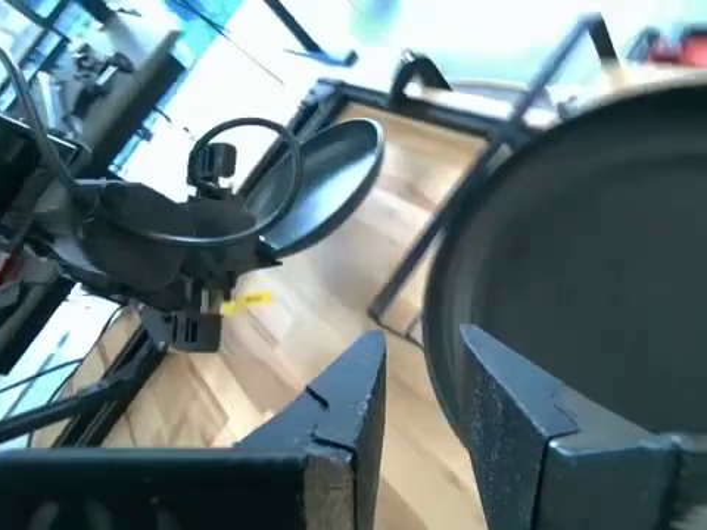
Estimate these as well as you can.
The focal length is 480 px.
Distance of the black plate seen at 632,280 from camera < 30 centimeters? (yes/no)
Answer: yes
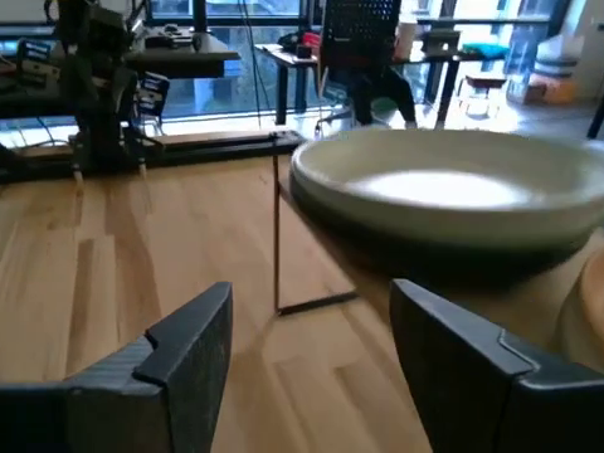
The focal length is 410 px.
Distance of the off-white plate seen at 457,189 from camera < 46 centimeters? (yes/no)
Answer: yes
